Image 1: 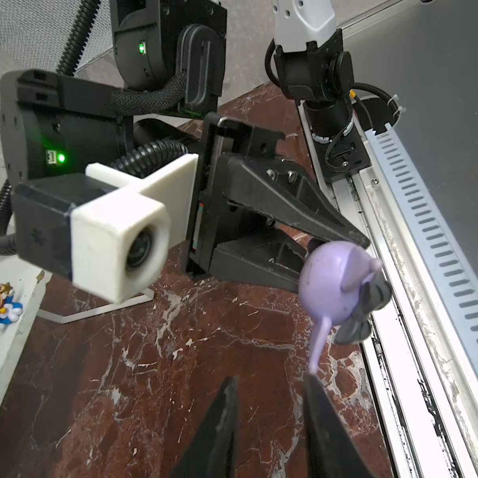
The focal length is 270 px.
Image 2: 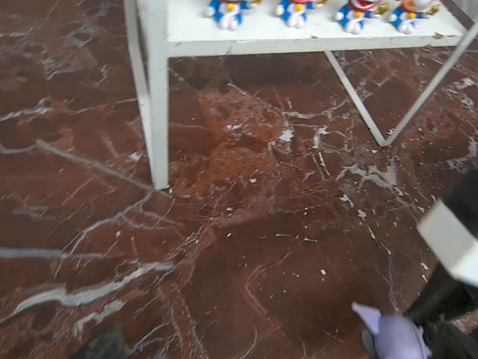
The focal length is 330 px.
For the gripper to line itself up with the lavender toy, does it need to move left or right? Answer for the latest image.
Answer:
right
